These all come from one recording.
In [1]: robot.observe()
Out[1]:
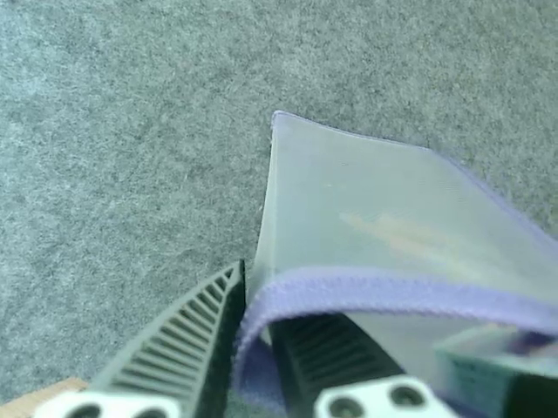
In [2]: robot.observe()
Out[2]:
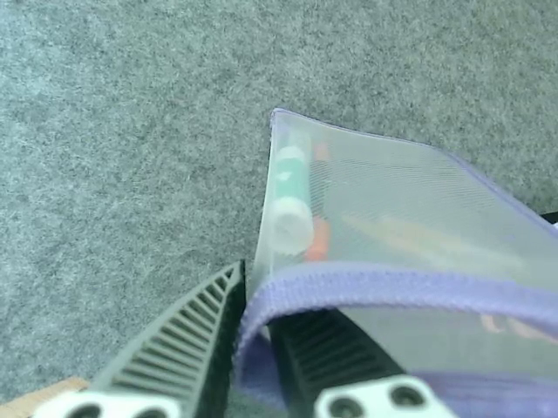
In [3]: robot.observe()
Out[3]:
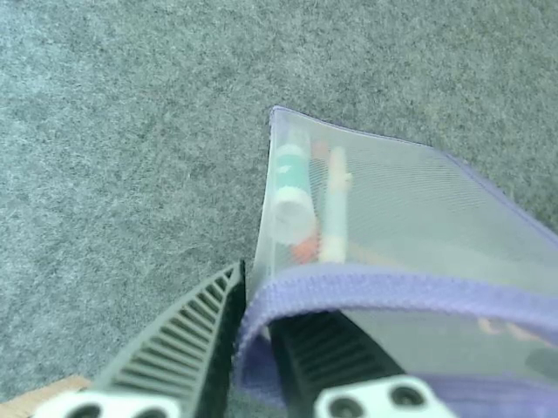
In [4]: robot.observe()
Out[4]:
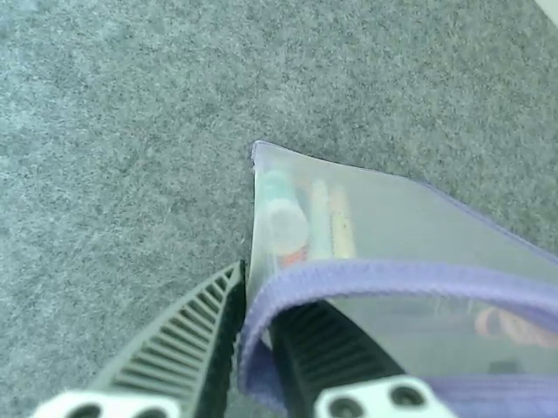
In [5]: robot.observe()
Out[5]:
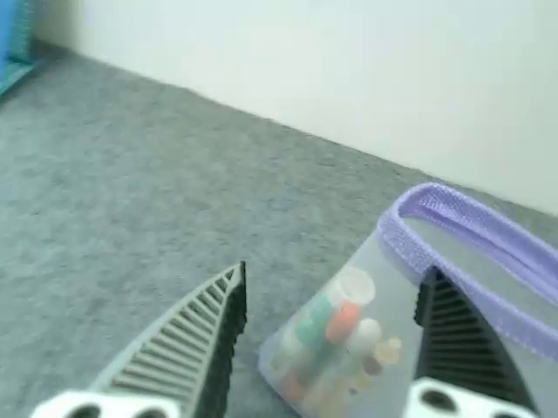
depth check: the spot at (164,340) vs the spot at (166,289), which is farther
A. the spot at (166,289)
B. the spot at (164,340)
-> A.
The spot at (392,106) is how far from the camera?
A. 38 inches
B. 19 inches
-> B.
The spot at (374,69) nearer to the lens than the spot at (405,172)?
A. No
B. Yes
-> B.
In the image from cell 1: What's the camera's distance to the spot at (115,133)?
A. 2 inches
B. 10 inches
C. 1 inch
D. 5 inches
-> B.
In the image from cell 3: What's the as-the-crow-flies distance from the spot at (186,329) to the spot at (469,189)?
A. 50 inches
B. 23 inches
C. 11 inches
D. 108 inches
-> C.
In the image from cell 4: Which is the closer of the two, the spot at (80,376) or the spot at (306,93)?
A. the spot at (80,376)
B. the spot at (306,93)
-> A.
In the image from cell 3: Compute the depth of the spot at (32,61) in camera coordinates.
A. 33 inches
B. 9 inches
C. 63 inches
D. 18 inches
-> B.
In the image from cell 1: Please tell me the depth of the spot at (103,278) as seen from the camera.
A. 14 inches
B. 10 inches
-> B.
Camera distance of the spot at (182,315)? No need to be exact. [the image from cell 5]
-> 4 inches
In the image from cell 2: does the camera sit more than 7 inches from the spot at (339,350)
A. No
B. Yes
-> A.
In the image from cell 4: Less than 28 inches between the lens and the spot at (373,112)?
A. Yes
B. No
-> A.
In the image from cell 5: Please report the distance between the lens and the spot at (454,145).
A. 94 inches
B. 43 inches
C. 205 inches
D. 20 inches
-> D.
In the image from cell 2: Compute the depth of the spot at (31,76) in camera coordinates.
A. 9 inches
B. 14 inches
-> A.
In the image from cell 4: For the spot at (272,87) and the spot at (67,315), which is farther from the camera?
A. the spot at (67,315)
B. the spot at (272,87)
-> B.
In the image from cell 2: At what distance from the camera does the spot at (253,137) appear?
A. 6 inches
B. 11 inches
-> B.
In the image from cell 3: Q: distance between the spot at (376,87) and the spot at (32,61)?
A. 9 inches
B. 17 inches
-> A.
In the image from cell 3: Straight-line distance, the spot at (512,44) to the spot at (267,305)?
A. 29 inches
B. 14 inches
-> B.
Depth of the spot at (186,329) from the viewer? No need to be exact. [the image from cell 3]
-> 4 inches
